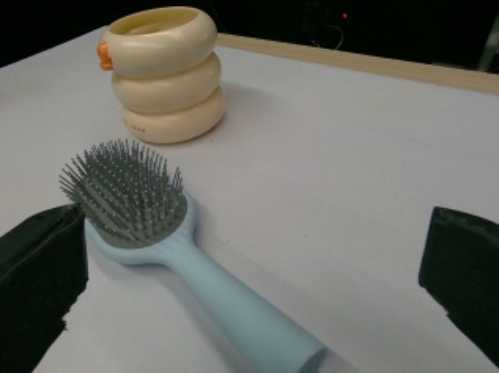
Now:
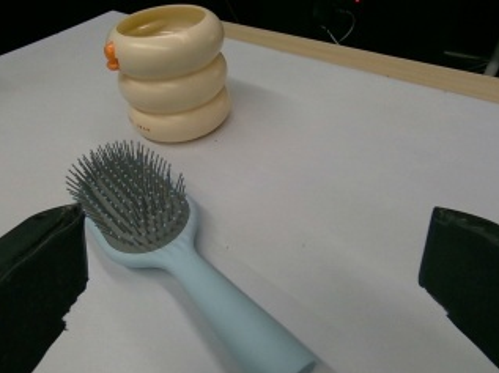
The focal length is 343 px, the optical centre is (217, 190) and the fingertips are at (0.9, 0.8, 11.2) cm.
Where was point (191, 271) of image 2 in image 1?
[191, 265]
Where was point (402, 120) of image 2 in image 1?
[397, 114]
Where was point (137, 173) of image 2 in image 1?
[133, 168]
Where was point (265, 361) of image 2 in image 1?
[272, 351]
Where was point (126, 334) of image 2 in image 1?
[123, 332]
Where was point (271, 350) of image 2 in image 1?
[279, 340]
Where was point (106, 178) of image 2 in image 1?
[100, 174]
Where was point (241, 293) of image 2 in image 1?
[244, 285]
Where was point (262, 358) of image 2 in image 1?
[269, 348]
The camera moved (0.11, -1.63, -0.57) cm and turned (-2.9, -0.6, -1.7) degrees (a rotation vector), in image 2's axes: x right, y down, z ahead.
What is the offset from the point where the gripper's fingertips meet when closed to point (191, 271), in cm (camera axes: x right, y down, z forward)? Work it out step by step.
Same point in image 1: (191, 265)
Lens distortion: small
Corrected for the turn = (191, 265) rotated by (2.9, 0.6, 1.7) degrees = (193, 246)
Parallax in y = 246 - 271 = -25 px
Pixels from centre = 246 - 190 = 56 px
Depth = (focal length · move down - pixels from centre · move ahead) / parallax = (343 · (-1.63) - 56 · (-0.57)) / (-25) = (-559.09 - (-31.92)) / (-25) = -527.17 / (-25) = 21.1 cm
Right of the camera = (x - centre x) · depth / focal length = (191 - 217) · 21.1 / 343 = -1.6 cm
Down from the camera = (y - centre y) · depth / focal length = (271 - 190) · 21.1 / 343 = 5.0 cm
Offset = (right, down, depth) - fingertips = (-1.6, 5.0, 21.1) - (0.9, 0.8, 11.2) = (-2.5, 4.2, 9.9) cm
Between the fingers? no
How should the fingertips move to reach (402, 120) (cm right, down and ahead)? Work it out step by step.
Same point in image 1: (397, 114)
Lens distortion: small
Corrected for the turn = (397, 114) rotated by (2.9, 0.6, 1.7) degrees = (406, 101)
Parallax in y = 101 - 120 = -19 px
Pixels from centre = 101 - 190 = -89 px
Depth = (focal length · move down - pixels from centre · move ahead) / parallax = (343 · (-1.63) - (-89) · (-0.57)) / (-19) = (-559.09 - 50.73) / (-19) = -609.82 / (-19) = 32.1 cm
Right of the camera = (x - centre x) · depth / focal length = (402 - 217) · 32.1 / 343 = 17.3 cm
Down from the camera = (y - centre y) · depth / focal length = (120 - 190) · 32.1 / 343 = -6.6 cm
Offset = (right, down, depth) - fingertips = (17.3, -6.6, 32.1) - (0.9, 0.8, 11.2) = (16.4, -7.4, 20.9) cm
Between the fingers? no
